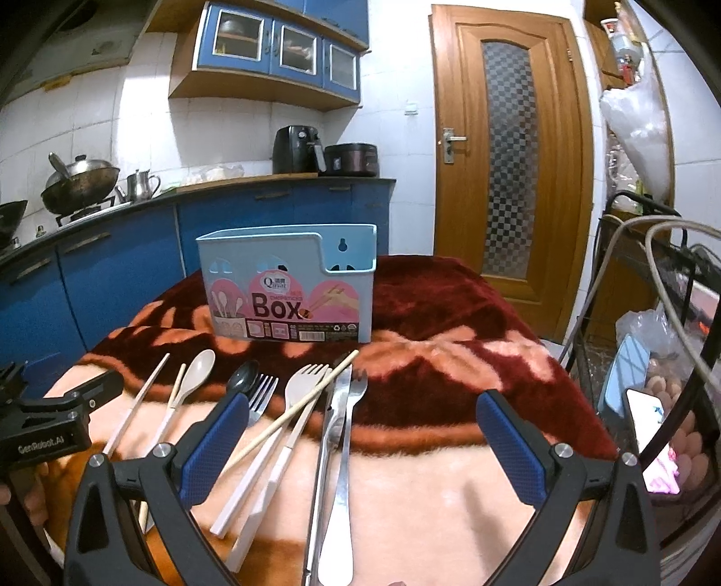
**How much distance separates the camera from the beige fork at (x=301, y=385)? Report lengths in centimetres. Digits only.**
20.7

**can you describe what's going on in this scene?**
a gripper is reaching over a fuzzy patterned blanket with a bunch of cutlery and chopsticks laid out on it, and a light blue box sits behind them. in the background there's a kitchen with blue cabinets, a wok on the stove and a wooden door. on the right, a dark rack holds eggs and a lit phone.

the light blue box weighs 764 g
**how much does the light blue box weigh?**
the light blue box weighs 764 g.

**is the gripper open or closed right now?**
it's open, with its two blue-padded fingers spread wide apart.

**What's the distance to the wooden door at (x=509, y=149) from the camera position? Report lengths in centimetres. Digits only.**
100.3

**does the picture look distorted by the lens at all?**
yes, wide-angle fisheye distortion

